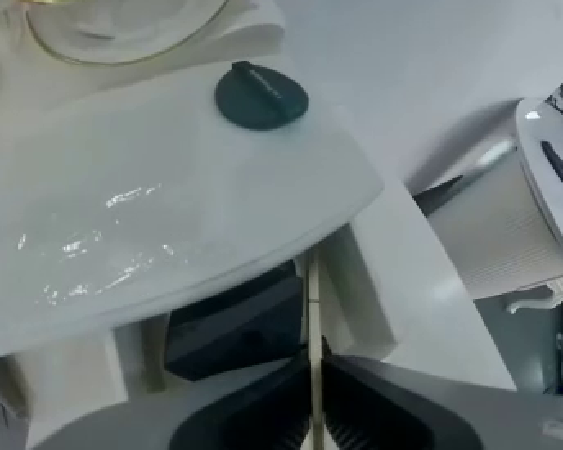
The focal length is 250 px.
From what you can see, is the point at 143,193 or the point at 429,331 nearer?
the point at 143,193

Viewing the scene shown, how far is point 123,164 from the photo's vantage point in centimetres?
11.2

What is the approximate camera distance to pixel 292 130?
0.137m

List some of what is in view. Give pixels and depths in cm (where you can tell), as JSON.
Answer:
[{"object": "dark box", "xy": [229, 326]}, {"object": "thin pale stick", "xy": [313, 301]}, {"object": "dark round disc", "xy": [261, 95], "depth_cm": 13.3}, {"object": "drawer", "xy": [355, 301], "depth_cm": 14.1}]

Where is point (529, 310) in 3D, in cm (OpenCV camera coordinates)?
(152.1, 51.4, 103.9)

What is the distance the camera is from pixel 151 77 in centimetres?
13.2

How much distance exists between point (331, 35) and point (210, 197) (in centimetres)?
20.5

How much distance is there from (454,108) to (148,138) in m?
0.598

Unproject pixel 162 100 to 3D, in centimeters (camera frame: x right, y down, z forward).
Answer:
(-6.9, -7.2, 13.0)

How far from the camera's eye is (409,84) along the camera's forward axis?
0.318 meters

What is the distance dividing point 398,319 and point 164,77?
7.77 inches

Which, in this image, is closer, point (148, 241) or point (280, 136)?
point (148, 241)

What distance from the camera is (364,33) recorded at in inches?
8.28

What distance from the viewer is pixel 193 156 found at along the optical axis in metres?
0.120

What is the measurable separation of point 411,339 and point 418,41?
1.117 ft

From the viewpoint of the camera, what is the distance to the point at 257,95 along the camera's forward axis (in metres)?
0.133

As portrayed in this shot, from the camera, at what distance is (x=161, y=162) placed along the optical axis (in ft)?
0.379

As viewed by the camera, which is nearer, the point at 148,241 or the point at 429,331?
the point at 148,241
